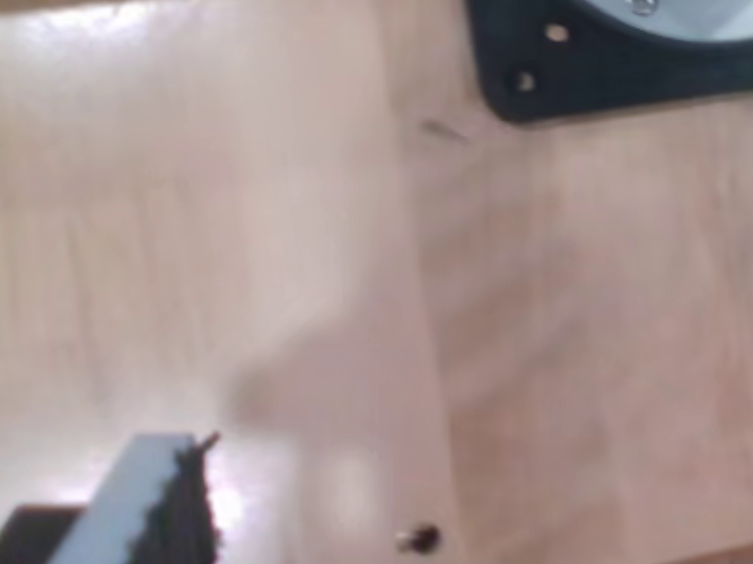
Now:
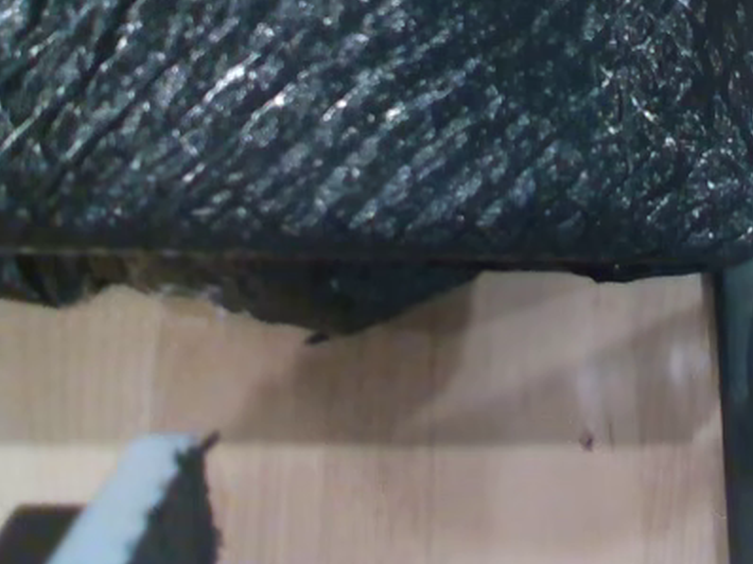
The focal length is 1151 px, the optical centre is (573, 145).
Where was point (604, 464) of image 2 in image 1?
out of view
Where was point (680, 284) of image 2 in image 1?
out of view
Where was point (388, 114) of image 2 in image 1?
out of view
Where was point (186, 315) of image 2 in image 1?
out of view
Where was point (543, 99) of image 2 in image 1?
out of view
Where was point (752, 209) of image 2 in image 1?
out of view
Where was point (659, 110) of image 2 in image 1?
out of view
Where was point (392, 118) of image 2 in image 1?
out of view
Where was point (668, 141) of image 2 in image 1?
out of view
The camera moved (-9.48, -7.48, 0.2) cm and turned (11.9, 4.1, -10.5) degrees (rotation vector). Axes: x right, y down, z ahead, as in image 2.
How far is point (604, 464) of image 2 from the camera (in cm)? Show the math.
Match in image 1: out of view, so can't triangulate
Estimated depth ≈ 31.3 cm
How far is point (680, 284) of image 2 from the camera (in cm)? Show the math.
Match in image 1: out of view, so can't triangulate
Estimated depth ≈ 33.5 cm
